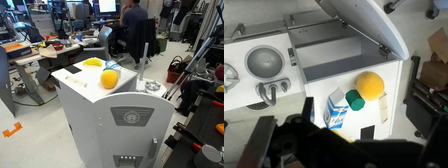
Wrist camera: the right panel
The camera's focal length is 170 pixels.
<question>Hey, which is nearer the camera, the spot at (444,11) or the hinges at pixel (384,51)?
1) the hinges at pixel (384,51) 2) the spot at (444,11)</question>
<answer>1) the hinges at pixel (384,51)</answer>
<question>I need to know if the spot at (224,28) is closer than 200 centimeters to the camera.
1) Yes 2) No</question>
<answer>1) Yes</answer>
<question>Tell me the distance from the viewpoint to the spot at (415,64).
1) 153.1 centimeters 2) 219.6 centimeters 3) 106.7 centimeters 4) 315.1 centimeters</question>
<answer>1) 153.1 centimeters</answer>
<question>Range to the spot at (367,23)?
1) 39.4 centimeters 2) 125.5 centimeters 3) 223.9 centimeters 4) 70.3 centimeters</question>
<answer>1) 39.4 centimeters</answer>
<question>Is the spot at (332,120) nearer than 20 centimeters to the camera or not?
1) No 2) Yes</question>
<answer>1) No</answer>
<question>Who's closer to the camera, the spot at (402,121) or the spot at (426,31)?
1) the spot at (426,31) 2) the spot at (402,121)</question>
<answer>1) the spot at (426,31)</answer>
